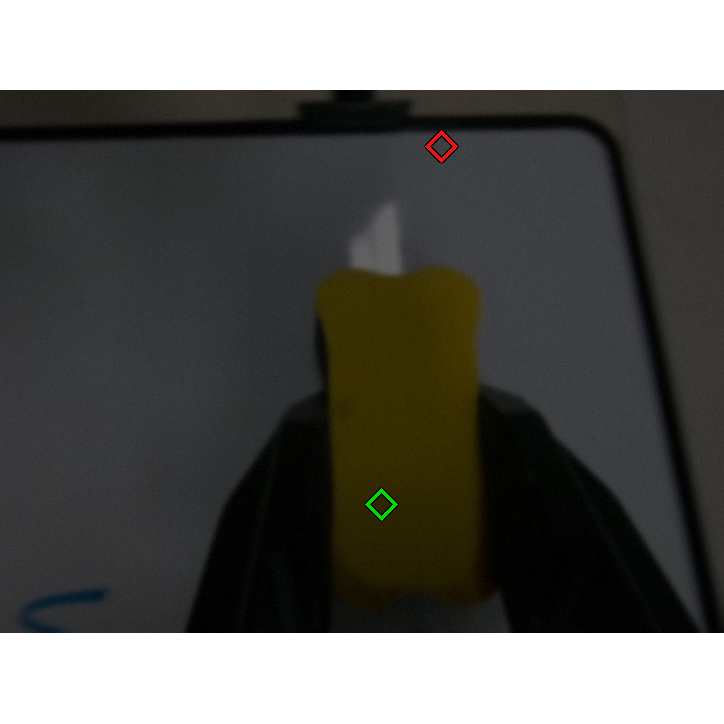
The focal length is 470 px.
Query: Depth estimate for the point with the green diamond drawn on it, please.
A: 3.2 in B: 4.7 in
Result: A: 3.2 in
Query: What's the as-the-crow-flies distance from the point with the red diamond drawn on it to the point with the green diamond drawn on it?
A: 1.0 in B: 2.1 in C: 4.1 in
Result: C: 4.1 in
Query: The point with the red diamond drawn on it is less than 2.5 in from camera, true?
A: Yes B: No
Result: B: No
